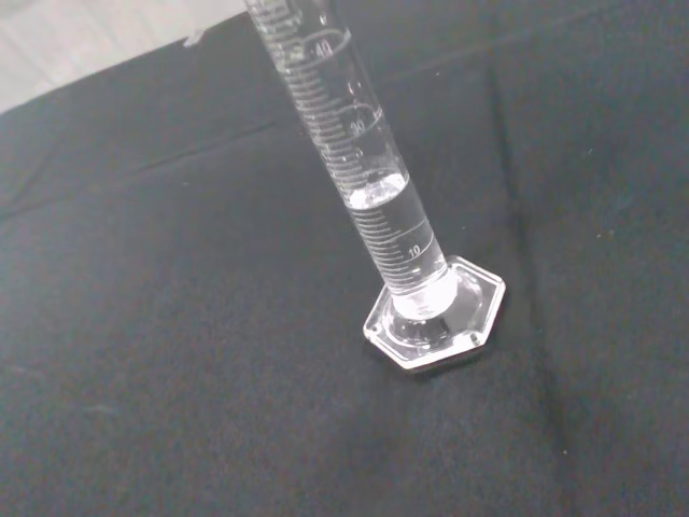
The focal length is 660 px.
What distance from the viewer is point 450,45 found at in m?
0.486

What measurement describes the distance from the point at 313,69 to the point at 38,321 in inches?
11.91

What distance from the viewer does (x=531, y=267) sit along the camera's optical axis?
0.925 ft

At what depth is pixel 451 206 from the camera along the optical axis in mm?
337

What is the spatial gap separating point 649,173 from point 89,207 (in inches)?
16.28

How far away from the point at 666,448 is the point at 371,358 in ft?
0.385

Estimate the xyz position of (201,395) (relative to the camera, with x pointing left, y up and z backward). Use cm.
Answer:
(6.7, -6.3, -30.5)

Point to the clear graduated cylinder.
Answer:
(377, 205)

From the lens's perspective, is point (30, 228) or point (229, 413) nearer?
point (229, 413)

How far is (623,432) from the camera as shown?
8.28 inches

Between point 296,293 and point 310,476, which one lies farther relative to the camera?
point 296,293

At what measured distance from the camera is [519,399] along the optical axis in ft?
0.771

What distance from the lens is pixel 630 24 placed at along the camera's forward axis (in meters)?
0.406

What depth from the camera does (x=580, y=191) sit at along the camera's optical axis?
30.6 cm

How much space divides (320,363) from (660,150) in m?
0.185

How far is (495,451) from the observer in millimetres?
223

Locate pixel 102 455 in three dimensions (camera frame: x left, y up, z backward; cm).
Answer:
(11.1, -8.9, -30.2)

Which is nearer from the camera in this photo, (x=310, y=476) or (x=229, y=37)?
(x=310, y=476)
